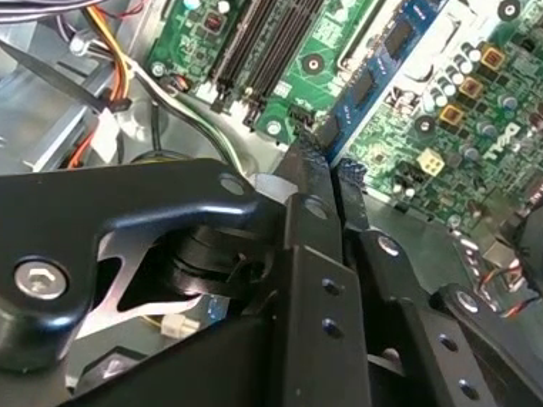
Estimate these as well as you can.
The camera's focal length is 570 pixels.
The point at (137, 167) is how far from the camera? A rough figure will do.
The depth is 11 centimetres.
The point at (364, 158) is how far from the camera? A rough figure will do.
The depth is 34 centimetres.
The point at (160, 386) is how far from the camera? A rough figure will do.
The depth is 7 centimetres.
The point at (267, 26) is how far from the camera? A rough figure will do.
The depth is 30 centimetres.
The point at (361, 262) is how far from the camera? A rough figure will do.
The depth is 12 centimetres.
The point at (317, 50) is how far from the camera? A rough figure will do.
The depth is 31 centimetres.
